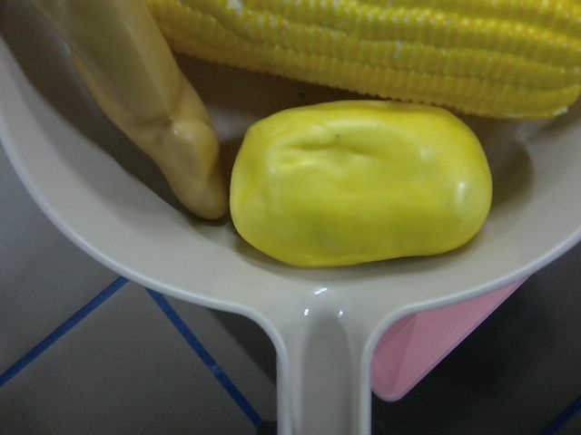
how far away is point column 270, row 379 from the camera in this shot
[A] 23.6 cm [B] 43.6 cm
B
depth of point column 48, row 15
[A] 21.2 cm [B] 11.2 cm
B
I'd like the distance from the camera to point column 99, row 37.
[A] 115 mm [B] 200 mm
A
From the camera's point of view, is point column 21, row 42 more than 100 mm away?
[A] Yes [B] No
A
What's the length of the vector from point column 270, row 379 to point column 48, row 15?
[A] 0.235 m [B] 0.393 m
B
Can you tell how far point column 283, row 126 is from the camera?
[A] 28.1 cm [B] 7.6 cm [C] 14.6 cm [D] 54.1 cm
C
